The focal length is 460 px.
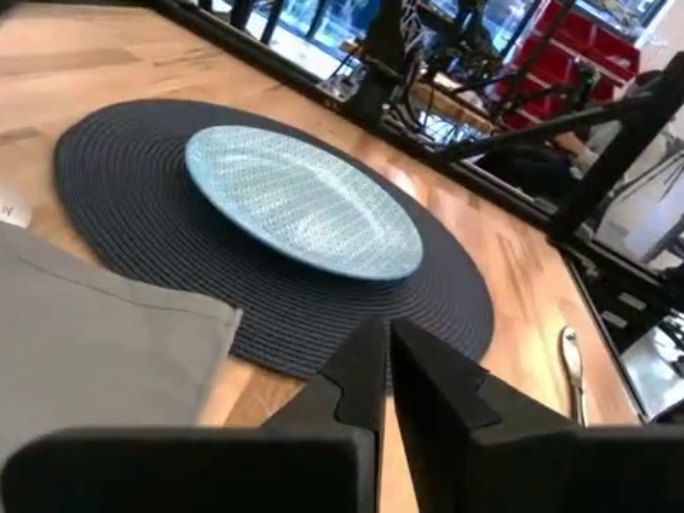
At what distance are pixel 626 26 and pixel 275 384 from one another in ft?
13.878

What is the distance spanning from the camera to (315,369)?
0.258 meters

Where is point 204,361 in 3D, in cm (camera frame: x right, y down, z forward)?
(-6.9, 5.2, 23.1)

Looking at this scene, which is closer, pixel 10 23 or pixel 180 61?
pixel 10 23

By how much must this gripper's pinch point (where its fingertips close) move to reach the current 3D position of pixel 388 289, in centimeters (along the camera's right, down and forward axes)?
(2.4, 0.6, 25.3)

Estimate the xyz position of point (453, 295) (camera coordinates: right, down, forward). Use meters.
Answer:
(0.099, 0.035, 0.408)

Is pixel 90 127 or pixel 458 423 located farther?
pixel 90 127

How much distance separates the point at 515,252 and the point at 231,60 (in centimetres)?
48.6

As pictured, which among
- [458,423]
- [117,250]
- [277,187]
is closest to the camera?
[458,423]

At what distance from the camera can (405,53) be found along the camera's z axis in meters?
0.665

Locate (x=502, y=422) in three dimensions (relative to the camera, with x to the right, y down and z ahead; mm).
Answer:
(21, 22, 60)

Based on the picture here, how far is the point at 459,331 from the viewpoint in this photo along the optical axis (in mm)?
364

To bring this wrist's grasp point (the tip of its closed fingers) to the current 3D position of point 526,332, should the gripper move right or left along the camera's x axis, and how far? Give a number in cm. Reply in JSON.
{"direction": "right", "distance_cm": 15.9}

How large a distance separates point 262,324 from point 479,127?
1958 millimetres

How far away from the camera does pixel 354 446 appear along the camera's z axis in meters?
0.034

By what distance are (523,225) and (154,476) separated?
0.737m

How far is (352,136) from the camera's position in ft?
2.168

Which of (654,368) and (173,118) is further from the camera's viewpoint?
(654,368)

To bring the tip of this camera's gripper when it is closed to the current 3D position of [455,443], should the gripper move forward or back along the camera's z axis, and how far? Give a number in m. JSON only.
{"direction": "back", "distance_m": 0.046}

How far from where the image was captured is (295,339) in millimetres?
269

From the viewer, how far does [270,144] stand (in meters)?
0.446

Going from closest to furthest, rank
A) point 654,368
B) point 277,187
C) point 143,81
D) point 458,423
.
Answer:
1. point 458,423
2. point 277,187
3. point 143,81
4. point 654,368

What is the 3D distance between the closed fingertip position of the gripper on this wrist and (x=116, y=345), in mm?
160

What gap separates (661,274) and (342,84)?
61.4 centimetres

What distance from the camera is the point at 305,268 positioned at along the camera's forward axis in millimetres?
332

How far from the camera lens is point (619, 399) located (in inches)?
15.90

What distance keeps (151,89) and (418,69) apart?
403 millimetres
